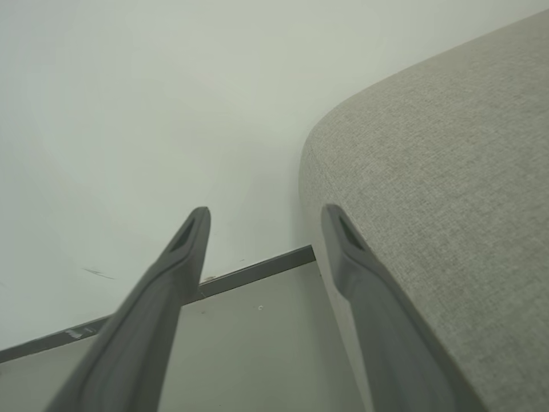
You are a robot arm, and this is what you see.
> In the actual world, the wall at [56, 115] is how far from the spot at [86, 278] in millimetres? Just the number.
339
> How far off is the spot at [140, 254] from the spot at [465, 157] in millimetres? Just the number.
504
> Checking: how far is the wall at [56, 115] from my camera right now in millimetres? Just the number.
330
